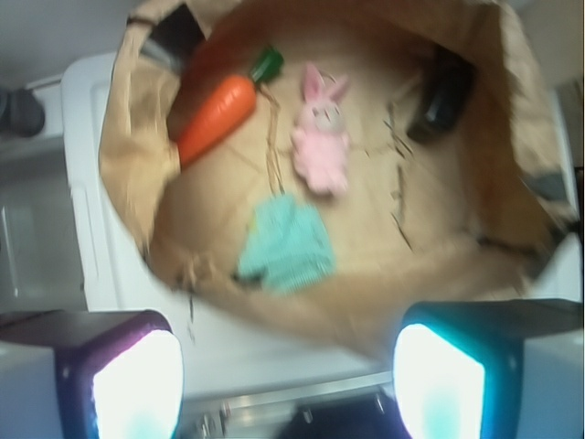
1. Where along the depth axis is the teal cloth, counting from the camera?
23.5 cm
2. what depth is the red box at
Not in the image
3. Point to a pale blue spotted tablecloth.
Not in frame
